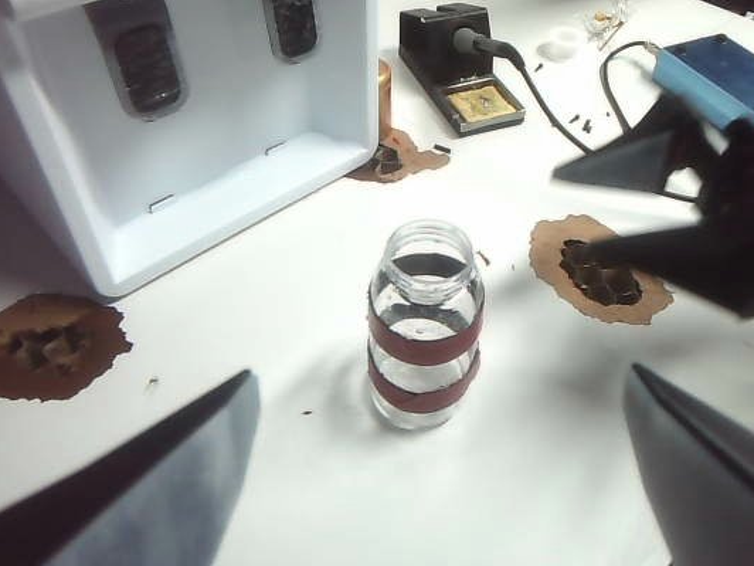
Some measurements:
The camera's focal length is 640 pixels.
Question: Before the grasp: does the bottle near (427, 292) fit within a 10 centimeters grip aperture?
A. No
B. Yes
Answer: B

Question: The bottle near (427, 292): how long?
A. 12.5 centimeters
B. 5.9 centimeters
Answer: A

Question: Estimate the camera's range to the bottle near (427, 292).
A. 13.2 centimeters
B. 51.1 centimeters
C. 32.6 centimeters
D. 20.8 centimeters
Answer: C

